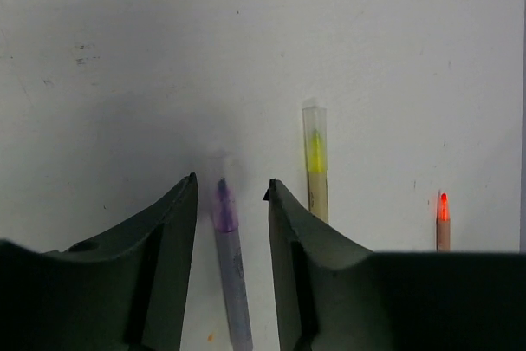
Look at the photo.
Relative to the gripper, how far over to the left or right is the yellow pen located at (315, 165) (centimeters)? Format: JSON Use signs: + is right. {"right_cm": 4.7}
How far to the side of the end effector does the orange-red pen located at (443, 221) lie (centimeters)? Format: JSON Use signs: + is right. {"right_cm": 19.3}
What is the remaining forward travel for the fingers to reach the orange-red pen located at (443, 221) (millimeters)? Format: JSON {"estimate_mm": 71}
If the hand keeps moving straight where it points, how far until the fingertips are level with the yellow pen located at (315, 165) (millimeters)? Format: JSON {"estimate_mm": 43}
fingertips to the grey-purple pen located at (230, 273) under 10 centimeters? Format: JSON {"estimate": true}
